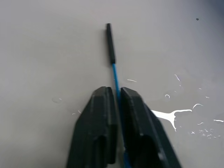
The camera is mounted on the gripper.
Input: the spot at (198, 130) further from lens than the spot at (102, 100)
True or false?
Output: true
Input: Does the spot at (128, 79) fall at a range of less than 2 inches from the camera? True or false?
Output: false
Input: Distance of the thin handle at (111, 45) relative to the spot at (118, 83)?
Output: 1.3 inches
Input: In this picture, how far from the camera is the thin handle at (111, 45)?
Output: 4.5 inches
